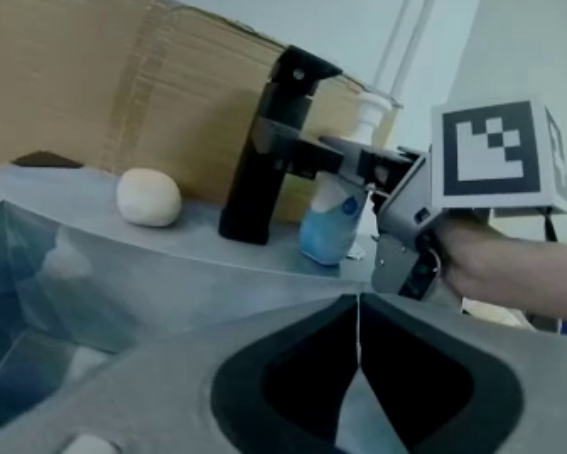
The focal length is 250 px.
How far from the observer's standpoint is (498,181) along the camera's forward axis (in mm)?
93

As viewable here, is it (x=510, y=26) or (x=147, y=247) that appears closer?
(x=147, y=247)

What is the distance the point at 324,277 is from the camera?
0.773 ft

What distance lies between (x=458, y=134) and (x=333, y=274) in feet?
0.560

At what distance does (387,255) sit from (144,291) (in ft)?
0.639

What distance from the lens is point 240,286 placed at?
225 millimetres

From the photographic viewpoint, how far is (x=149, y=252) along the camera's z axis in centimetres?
20.2

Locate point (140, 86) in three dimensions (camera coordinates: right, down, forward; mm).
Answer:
(-163, -140, 249)

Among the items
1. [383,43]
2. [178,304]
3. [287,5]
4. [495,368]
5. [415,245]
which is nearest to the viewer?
[495,368]

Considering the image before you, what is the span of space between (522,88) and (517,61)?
10.1cm

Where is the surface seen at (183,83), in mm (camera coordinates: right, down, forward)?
(-116, -147, 253)

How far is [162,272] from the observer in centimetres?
21.0

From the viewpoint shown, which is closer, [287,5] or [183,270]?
[183,270]

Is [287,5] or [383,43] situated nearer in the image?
[287,5]

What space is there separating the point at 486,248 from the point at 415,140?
25.9cm

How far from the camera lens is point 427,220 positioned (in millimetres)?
126

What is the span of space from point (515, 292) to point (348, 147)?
0.157 m

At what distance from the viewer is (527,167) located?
82 millimetres

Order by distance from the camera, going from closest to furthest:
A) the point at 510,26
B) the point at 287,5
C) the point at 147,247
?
the point at 147,247 → the point at 287,5 → the point at 510,26

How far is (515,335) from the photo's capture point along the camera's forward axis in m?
0.058

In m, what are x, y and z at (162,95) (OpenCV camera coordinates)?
(-0.138, -0.134, 0.256)

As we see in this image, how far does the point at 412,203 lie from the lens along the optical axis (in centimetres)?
13.5
